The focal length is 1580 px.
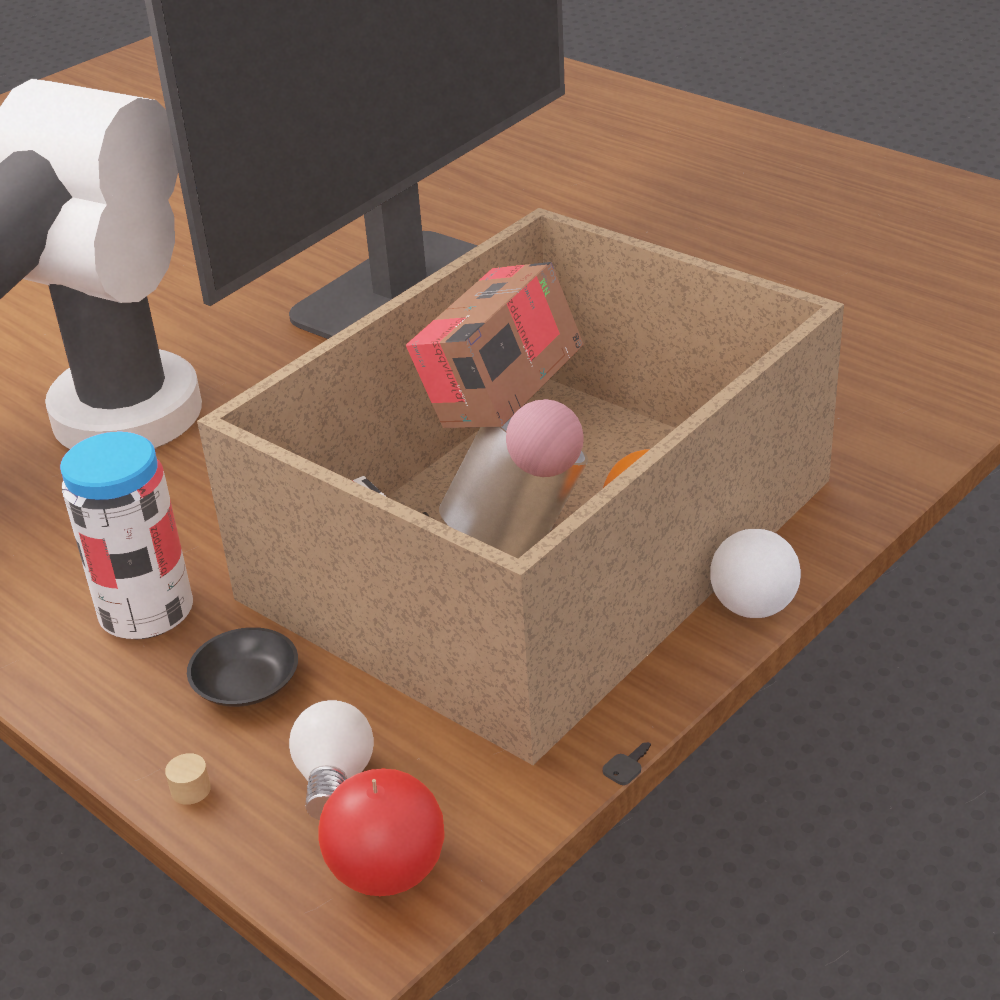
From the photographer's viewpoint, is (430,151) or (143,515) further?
(430,151)

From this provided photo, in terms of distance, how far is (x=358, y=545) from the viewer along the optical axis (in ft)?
3.563

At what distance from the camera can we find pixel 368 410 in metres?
1.274

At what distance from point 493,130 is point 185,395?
0.439m

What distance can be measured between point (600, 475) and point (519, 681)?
0.339 metres

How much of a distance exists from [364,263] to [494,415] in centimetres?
52.6

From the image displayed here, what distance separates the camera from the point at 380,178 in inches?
58.88

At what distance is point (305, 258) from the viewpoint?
168.9cm

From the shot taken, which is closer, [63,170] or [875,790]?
[63,170]

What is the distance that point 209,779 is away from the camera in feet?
3.579

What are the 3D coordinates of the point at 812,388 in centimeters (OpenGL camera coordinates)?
(24.3, 8.7, -122.9)

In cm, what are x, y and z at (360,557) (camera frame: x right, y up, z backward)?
(-9.6, -4.0, -109.2)

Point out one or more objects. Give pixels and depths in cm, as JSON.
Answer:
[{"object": "monitor", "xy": [338, 127], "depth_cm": 142.5}, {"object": "ball", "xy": [544, 438], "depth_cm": 112.8}]

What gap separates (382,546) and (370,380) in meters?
0.234

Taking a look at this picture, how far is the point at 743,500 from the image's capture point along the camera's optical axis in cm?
120.2

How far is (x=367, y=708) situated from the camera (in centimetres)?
113.8

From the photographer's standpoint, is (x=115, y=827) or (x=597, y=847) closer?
(x=115, y=827)

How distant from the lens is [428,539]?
1027 millimetres
